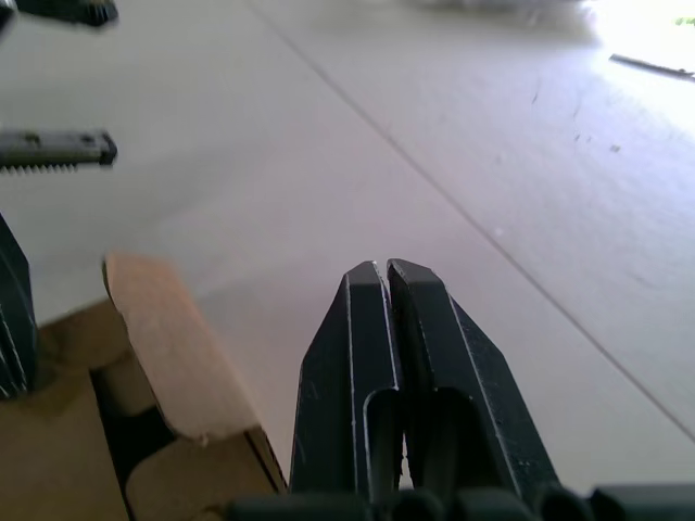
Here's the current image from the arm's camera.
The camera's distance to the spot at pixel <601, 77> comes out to 0.359 m.
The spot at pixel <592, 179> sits 0.274 m from the camera.
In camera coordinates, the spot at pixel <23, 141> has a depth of 0.151 m.
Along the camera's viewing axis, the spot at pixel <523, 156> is 0.286 m out.
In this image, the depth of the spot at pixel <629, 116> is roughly 0.323 m.
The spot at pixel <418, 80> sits 0.341 m from the camera.
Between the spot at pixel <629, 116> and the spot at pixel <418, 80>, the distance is 0.164 m.
